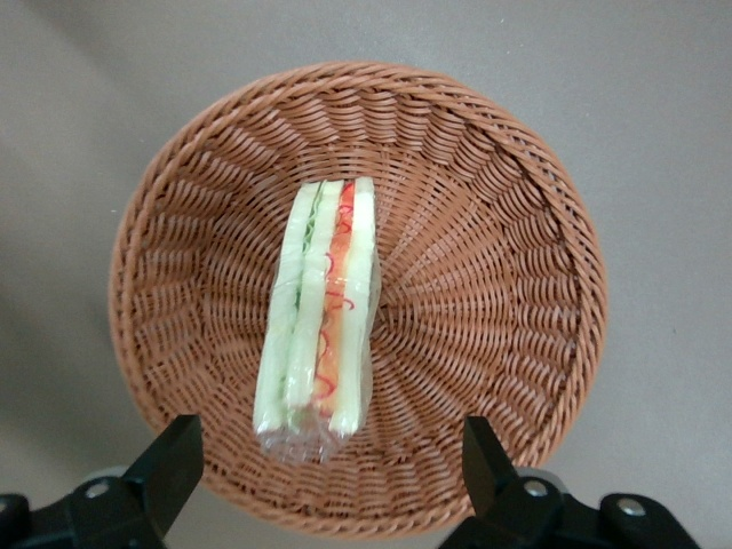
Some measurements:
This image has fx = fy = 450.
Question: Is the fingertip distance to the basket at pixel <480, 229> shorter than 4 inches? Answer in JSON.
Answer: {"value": false}

